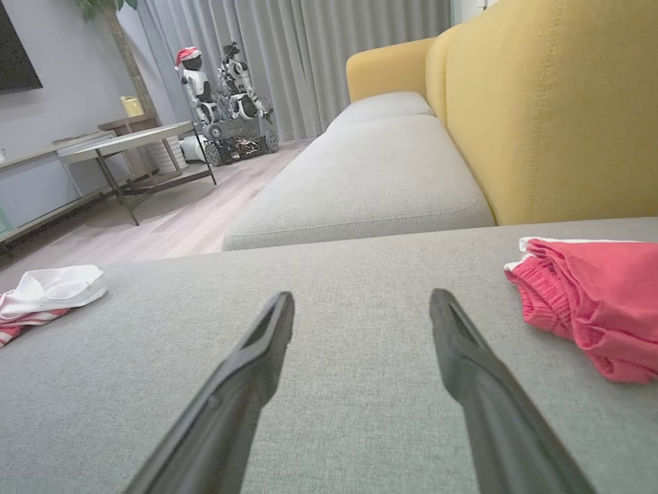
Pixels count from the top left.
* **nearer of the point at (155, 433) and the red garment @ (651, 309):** The red garment @ (651, 309).
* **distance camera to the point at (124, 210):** 8 ft.
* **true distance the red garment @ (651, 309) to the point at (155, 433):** 1 ft.
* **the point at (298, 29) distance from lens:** 11 ft.
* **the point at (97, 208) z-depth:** 9 ft.
